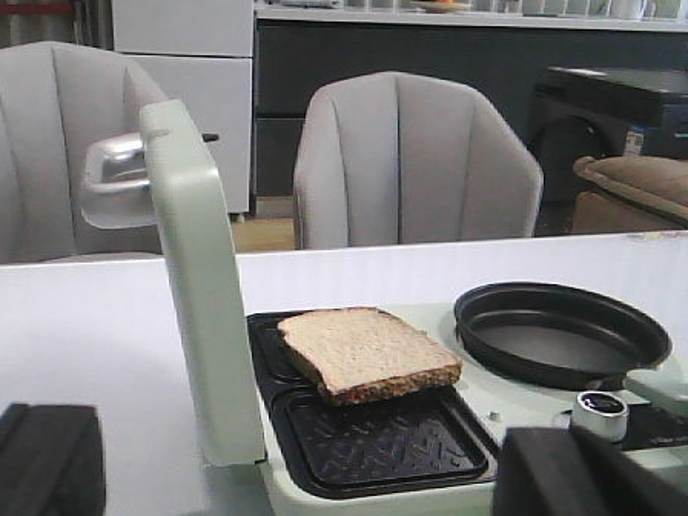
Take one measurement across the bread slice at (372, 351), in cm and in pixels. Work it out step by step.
Real size ≈ 10.7 cm
Endpoints: (295, 364), (433, 341)
Size in pixels = √((433 − 295)² + (364 − 341)²) = 140 px
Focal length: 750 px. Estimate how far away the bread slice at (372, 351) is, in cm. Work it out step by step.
Depth = focal length × real size ÷ size in pixels = 750 × 10.7 ÷ 140 = 57.3 cm
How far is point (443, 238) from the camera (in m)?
1.480
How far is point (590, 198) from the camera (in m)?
1.893
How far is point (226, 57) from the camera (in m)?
3.191
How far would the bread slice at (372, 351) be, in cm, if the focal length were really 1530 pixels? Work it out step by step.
Depth = focal length × real size ÷ size in pixels = 1530 × 10.7 ÷ 140 = 116.9 cm
